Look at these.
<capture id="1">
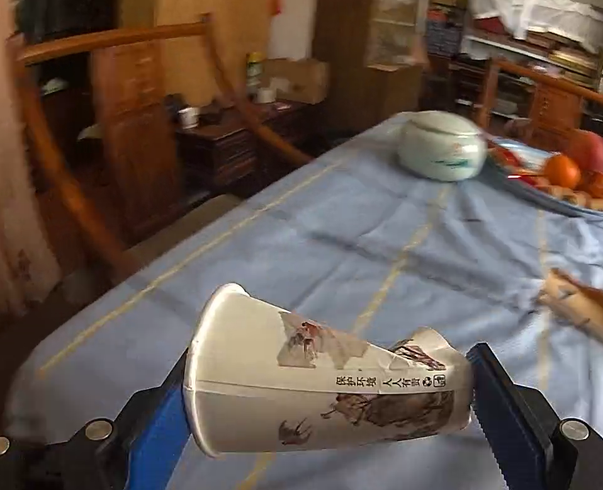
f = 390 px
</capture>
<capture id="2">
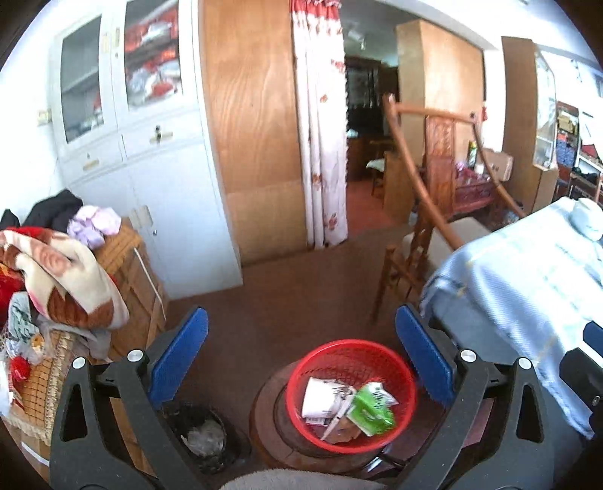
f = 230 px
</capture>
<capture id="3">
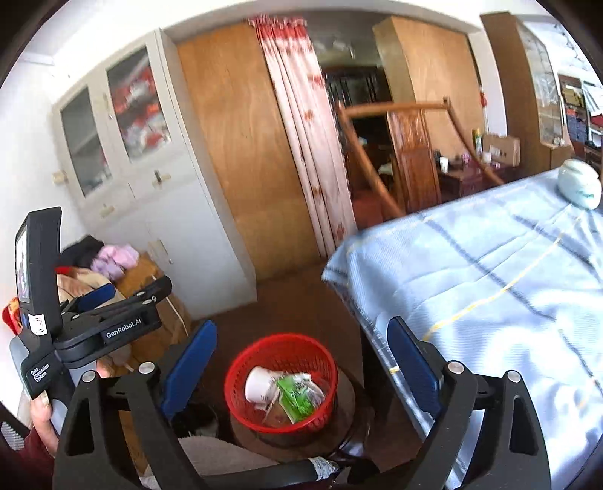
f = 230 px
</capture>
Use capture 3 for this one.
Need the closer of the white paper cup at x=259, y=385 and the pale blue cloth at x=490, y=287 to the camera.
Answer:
pale blue cloth
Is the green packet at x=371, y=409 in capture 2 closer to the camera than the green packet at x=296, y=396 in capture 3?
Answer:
yes
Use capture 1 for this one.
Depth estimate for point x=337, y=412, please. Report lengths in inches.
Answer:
3.6
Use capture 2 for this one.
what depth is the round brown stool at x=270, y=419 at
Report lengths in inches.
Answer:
15.6
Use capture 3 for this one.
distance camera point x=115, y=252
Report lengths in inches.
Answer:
33.1
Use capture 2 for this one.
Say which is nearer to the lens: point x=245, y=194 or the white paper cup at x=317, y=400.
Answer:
white paper cup at x=317, y=400
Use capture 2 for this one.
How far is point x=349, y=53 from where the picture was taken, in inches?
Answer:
103.5
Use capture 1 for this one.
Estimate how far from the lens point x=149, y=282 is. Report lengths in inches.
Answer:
11.9
